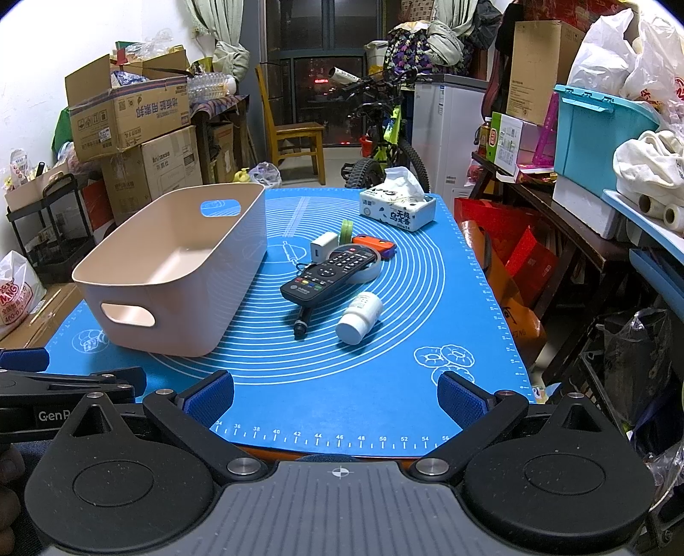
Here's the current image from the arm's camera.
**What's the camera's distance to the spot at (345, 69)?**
262.5 centimeters.

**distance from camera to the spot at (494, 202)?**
127.8 centimeters.

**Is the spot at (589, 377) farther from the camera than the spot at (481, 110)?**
No.

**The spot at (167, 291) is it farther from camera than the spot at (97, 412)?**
Yes.

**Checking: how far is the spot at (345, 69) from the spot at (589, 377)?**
330.8 centimeters.

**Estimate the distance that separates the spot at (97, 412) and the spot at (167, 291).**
22.7 centimeters.

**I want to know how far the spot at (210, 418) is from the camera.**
10.6 centimeters.

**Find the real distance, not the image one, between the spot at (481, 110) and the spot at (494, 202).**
44.9 centimeters.

